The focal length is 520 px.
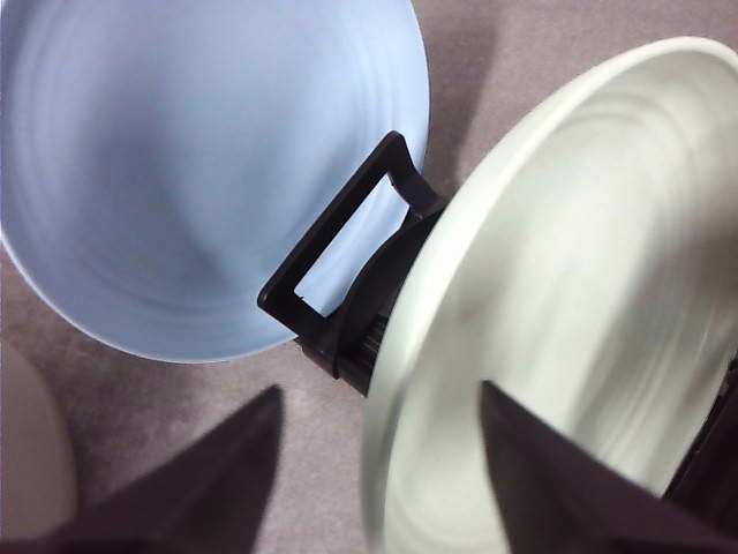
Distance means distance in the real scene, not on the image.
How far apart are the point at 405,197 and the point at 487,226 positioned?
0.15 m

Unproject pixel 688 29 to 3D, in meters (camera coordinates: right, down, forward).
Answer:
(0.194, -0.154, 0.327)

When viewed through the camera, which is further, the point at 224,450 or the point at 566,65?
the point at 566,65

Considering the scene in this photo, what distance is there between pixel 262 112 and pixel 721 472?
26.1 cm

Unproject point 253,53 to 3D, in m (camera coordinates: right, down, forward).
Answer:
(-0.056, -0.098, 0.231)

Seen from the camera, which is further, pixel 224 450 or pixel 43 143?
pixel 43 143

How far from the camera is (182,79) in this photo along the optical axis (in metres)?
0.22

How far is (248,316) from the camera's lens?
0.27m

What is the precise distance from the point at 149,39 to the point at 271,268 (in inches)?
4.63

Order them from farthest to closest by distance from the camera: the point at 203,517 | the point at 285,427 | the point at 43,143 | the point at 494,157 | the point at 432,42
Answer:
the point at 432,42
the point at 285,427
the point at 43,143
the point at 494,157
the point at 203,517

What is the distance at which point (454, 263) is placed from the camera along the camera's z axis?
10.4 cm

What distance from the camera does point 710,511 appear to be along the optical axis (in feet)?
0.74

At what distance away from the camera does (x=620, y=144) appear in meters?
0.16

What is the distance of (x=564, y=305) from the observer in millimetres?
182

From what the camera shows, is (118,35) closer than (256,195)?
Yes

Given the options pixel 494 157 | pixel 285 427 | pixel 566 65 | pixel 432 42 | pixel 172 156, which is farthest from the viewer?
pixel 432 42

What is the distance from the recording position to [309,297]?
0.27 m

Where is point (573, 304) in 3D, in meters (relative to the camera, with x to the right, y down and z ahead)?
(0.069, 0.010, 0.186)

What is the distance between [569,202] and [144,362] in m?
0.27

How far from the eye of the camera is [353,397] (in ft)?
0.94

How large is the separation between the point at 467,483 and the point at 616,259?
9.5 centimetres

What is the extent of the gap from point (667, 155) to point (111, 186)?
0.683 ft

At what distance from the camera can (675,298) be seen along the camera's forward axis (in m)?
0.21
